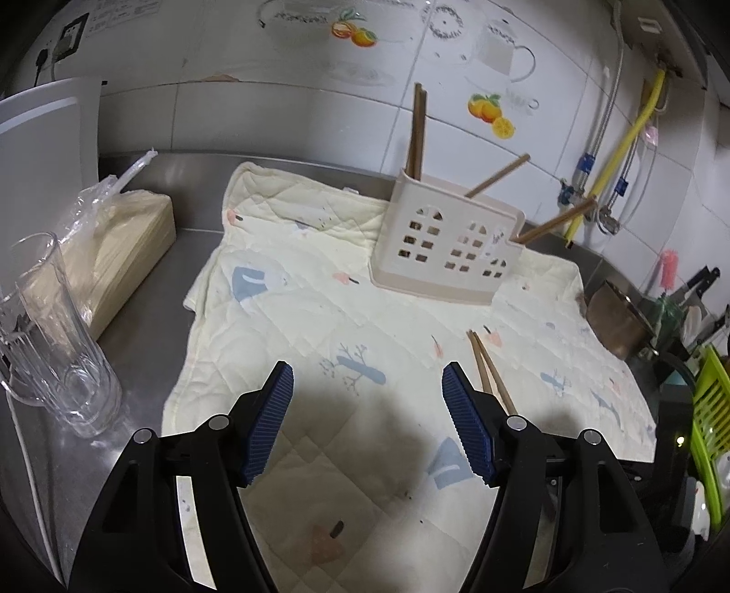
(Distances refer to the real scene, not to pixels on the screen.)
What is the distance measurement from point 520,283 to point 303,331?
1.394 ft

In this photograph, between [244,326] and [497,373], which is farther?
[497,373]

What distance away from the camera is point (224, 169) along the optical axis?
0.322 metres

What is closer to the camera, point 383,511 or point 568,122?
point 383,511

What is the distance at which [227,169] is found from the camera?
322mm

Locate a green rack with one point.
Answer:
(711, 405)

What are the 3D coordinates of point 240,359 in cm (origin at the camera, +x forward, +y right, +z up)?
(21.4, -10.7, -5.4)

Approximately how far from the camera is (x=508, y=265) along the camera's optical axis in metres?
0.358

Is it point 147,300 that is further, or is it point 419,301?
point 419,301

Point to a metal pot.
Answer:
[620, 319]

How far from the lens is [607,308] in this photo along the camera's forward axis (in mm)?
403

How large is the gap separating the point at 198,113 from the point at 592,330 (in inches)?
31.18

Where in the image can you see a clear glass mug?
[54, 337]

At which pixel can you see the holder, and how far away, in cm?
[445, 241], 32.0 cm

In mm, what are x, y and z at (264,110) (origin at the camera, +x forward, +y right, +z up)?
(308, -142, 254)

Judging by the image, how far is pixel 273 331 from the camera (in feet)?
0.817

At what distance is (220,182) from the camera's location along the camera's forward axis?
13.03 inches

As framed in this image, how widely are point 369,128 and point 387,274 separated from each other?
21.3cm

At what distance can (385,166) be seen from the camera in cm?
39.1

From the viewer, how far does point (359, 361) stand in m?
0.253

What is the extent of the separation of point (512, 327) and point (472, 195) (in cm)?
20.3

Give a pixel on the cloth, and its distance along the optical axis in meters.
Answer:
(319,310), 0.290 meters
